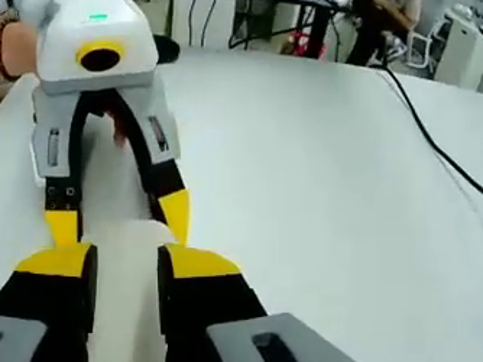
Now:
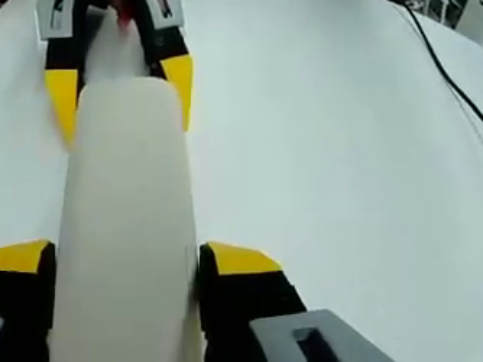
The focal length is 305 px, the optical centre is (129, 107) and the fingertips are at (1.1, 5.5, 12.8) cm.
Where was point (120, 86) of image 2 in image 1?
[120, 229]
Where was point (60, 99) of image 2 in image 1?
[61, 241]
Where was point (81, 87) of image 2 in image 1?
[81, 231]
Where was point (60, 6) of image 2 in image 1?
[55, 138]
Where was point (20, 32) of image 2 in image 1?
[18, 137]
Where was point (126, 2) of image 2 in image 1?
[122, 125]
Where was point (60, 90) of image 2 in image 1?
[60, 233]
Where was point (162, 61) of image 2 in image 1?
[160, 198]
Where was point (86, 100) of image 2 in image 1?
[86, 242]
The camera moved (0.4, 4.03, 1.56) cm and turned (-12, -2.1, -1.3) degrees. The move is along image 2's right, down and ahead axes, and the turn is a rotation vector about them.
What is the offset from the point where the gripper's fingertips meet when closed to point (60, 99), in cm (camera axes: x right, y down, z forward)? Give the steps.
Same point in image 1: (61, 241)
Lens distortion: too large to triangulate
Depth ≈ 17.8 cm
Right of the camera = (x − centre x) × depth / focal length = (60 − 129) × 17.8 / 305 = -4.0 cm
Down from the camera = (y − centre y) × depth / focal length = (99 − 107) × 17.8 / 305 = -0.5 cm
Offset = (right, down, depth) − fingertips = (-4.0, -0.5, 17.8) − (1.1, 5.5, 12.8) = (-5.1, -6.0, 5.0) cm
Between the fingers? no
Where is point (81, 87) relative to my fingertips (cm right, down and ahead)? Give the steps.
Same point in image 1: (81, 231)
Lens distortion: too large to triangulate
Depth ≈ 19.3 cm
Right of the camera = (x − centre x) × depth / focal length = (81 − 129) × 19.3 / 305 = -3.0 cm
Down from the camera = (y − centre y) × depth / focal length = (87 − 107) × 19.3 / 305 = -1.3 cm
Offset = (right, down, depth) − fingertips = (-3.0, -1.3, 19.3) − (1.1, 5.5, 12.8) = (-4.1, -6.8, 6.5) cm
Between the fingers? no
